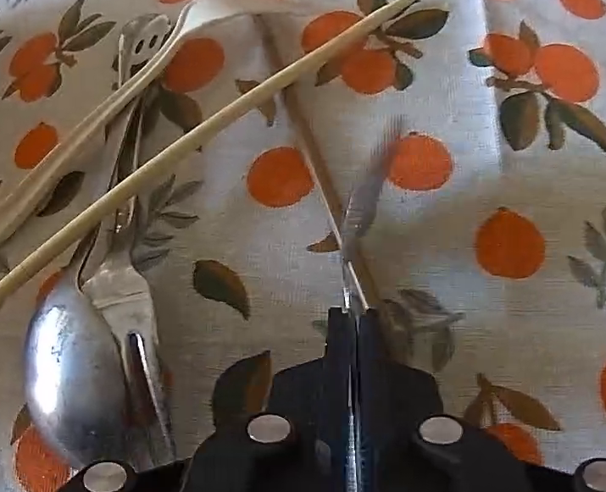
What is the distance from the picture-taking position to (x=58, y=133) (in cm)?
18.2

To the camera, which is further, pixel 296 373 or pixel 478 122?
pixel 478 122

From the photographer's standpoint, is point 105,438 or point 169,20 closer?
point 105,438

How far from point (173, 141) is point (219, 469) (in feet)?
0.403

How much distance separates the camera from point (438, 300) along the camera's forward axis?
0.135 meters

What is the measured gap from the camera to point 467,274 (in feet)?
0.449

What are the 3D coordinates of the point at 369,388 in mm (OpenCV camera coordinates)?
(12, 27, 94)

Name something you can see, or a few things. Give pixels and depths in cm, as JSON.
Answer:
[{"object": "steel fork", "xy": [125, 296], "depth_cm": 13.2}, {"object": "slim metal utensil", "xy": [368, 177], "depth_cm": 15.4}, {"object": "thin dark chopstick", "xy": [308, 134], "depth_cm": 16.3}, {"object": "cream plastic fork", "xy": [85, 126], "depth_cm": 18.0}, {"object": "steel spoon", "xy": [75, 380], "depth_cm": 12.4}, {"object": "pale chopstick", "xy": [204, 130], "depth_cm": 16.6}]

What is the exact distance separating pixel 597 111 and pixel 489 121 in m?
0.040

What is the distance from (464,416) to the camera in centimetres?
12.2

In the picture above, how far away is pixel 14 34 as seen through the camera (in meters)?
0.217

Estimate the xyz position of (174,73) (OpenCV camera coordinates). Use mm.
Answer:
(-49, -64, 184)

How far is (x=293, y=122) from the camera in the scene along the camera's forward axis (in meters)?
0.166

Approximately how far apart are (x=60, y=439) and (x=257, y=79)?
13.3cm

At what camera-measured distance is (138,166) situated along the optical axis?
168 mm

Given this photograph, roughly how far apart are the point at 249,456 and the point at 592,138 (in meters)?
0.141

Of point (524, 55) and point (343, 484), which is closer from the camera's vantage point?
point (343, 484)

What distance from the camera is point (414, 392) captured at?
0.095 meters
